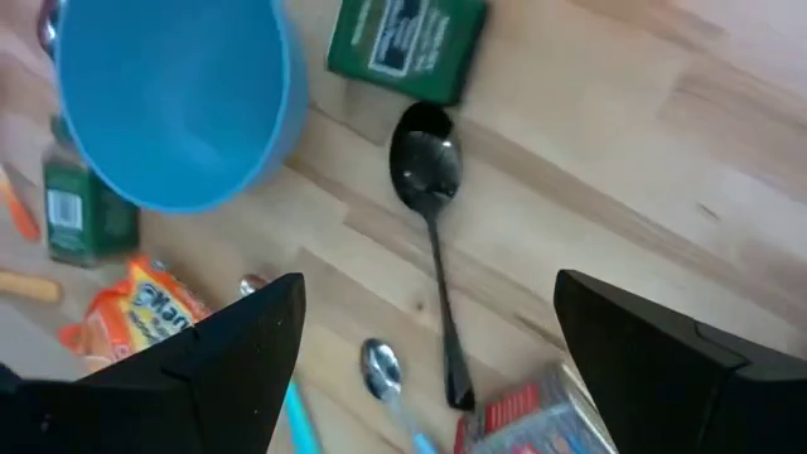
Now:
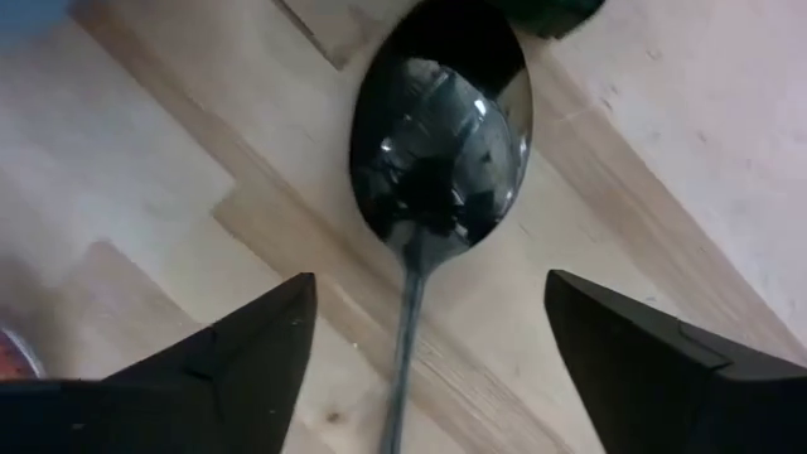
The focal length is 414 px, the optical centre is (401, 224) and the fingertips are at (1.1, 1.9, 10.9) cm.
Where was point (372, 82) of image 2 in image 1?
[394, 148]
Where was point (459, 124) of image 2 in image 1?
[437, 154]
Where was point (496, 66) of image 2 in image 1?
[439, 129]
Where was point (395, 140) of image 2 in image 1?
[410, 170]
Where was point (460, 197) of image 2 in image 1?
[443, 184]
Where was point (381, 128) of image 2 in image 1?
[401, 166]
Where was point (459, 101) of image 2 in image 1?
[435, 144]
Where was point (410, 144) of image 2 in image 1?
[418, 169]
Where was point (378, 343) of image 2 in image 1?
[426, 261]
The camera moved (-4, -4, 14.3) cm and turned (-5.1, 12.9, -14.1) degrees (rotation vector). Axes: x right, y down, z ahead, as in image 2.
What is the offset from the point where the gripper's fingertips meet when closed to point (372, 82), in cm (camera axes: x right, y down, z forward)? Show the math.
Match in image 1: (394, 148)
Lens distortion: small
Corrected for the turn = (394, 148) rotated by (5.1, -12.9, 14.1) degrees = (323, 96)
Shift in x = 323 - 372 = -49 px
Pixels from centre = 323 - 401 = -78 px
Depth = (focal length * move right - pixels from centre * move ahead) / shift = (414 * (-4) - (-78) * 14.3) / (-49) = (-1656 - (-1115.4)) / (-49) = -540.6 / (-49) = 11.0 cm
Right of the camera = (x - centre x) * depth / focal length = (372 - 401) * 11.0 / 414 = -0.8 cm
Down from the camera = (y - centre y) * depth / focal length = (82 - 224) * 11.0 / 414 = -3.8 cm
Offset = (right, down, depth) - fingertips = (-0.8, -3.8, 11.0) - (1.1, 1.9, 10.9) = (-1.9, -5.7, 0.1) cm
Would the fingertips close on that exact spot? no
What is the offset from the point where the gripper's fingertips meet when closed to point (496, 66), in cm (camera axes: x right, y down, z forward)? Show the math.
Match in image 1: (439, 129)
Lens distortion: small
Corrected for the turn = (439, 129) rotated by (5.1, -12.9, 14.1) degrees = (373, 91)
Shift in x = 373 - 496 = -123 px
Pixels from centre = 373 - 401 = -28 px
Depth = (focal length * move right - pixels from centre * move ahead) / shift = (414 * (-4) - (-28) * 14.3) / (-123) = (-1656 - (-400.4)) / (-123) = -1255.6 / (-123) = 10.2 cm
Right of the camera = (x - centre x) * depth / focal length = (496 - 401) * 10.2 / 414 = 2.3 cm
Down from the camera = (y - centre y) * depth / focal length = (66 - 224) * 10.2 / 414 = -3.9 cm
Offset = (right, down, depth) - fingertips = (2.3, -3.9, 10.2) - (1.1, 1.9, 10.9) = (1.2, -5.8, -0.7) cm
Would the fingertips close on that exact spot? no
